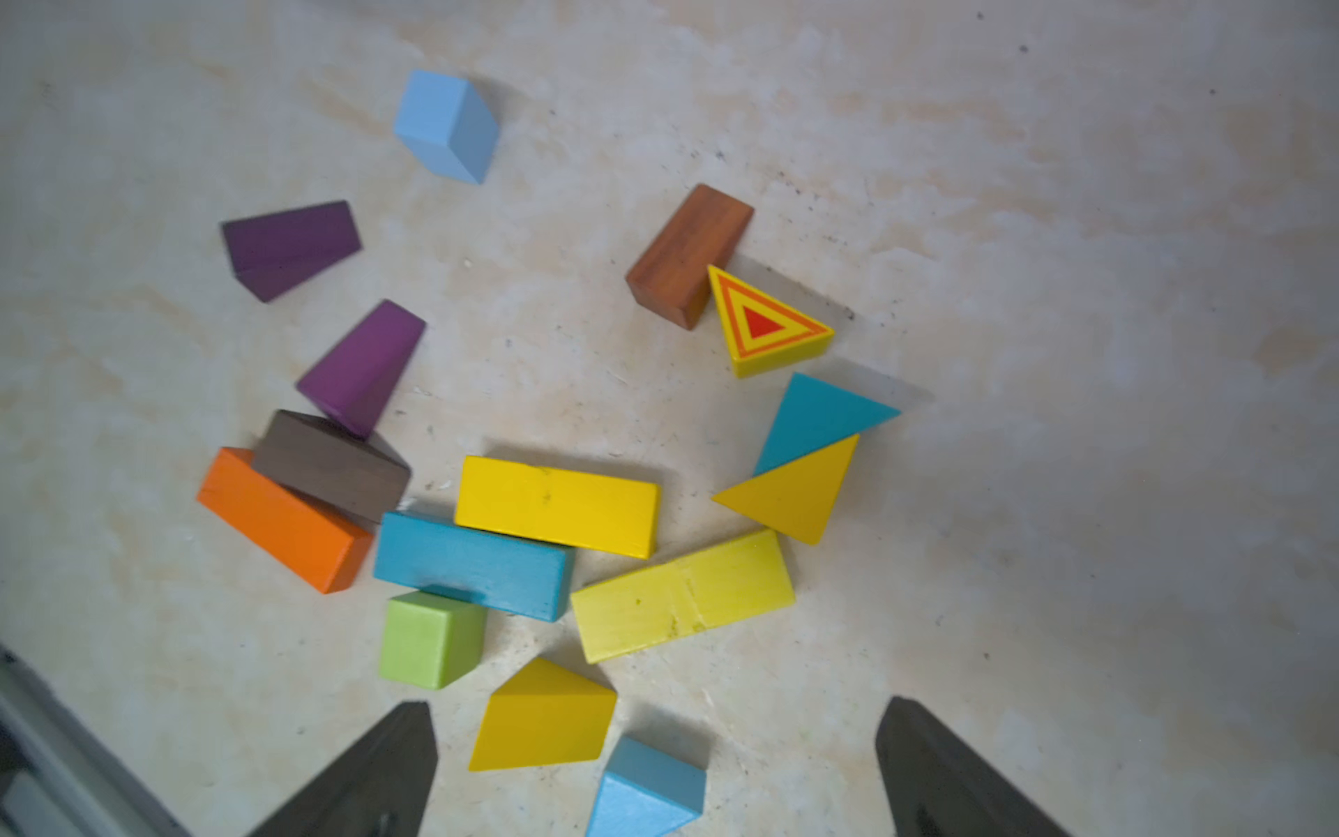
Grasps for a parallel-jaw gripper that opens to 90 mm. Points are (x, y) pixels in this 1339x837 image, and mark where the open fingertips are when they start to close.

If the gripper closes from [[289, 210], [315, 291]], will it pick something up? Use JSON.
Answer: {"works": true}

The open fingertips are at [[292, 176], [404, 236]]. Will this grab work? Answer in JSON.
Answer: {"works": false, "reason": "slips"}

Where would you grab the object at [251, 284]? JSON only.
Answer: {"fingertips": [[286, 201], [305, 309]]}

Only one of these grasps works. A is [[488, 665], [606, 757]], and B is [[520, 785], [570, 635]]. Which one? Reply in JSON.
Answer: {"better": "B", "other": "slips"}

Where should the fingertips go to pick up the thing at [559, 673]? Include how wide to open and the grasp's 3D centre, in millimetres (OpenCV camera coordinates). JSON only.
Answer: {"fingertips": [[540, 777], [580, 656]], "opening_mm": 50, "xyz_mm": [-42, 105, 195]}

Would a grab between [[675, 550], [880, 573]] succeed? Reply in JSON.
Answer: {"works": false, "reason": "slips"}

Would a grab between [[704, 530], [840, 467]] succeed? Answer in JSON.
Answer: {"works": false, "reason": "finger_hits_object"}

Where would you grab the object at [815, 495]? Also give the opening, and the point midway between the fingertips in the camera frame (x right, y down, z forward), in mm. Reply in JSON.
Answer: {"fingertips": [[739, 421], [861, 501]], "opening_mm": 56, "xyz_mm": [56, 6, 192]}

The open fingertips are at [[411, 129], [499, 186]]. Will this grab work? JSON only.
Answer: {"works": true}

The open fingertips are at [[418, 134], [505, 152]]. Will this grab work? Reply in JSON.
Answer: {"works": true}

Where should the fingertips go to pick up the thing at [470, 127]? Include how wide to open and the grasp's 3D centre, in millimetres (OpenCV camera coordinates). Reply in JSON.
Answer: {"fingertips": [[407, 158], [497, 183]], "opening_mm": 53, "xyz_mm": [-104, -127, 232]}

